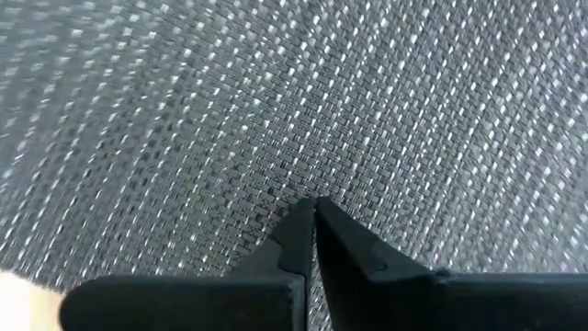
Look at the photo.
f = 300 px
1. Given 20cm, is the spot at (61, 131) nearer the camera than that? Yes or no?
Yes.
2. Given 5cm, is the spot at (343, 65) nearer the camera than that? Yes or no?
No.
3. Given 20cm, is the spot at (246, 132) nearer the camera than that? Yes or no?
Yes.
